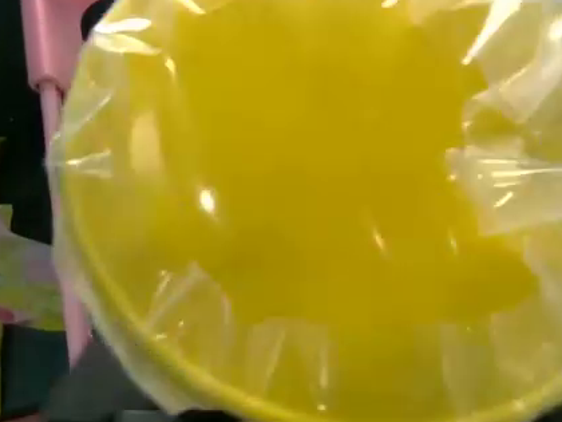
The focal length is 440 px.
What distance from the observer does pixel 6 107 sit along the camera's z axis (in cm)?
44.0

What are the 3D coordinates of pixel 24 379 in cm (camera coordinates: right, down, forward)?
(-22.7, 14.9, 38.3)

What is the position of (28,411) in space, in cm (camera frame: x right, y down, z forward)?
(-22.0, 17.5, 37.7)

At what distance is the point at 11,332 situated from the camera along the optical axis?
1.304 feet

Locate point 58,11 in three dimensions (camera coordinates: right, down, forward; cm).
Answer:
(-10.5, -9.4, 20.9)

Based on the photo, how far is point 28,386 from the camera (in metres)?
0.381

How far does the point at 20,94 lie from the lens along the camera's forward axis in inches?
16.98

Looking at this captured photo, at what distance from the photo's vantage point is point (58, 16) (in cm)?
20.8

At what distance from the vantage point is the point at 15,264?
259mm

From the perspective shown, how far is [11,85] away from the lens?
41.7cm

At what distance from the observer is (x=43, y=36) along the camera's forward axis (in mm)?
197

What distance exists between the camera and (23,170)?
18.01 inches
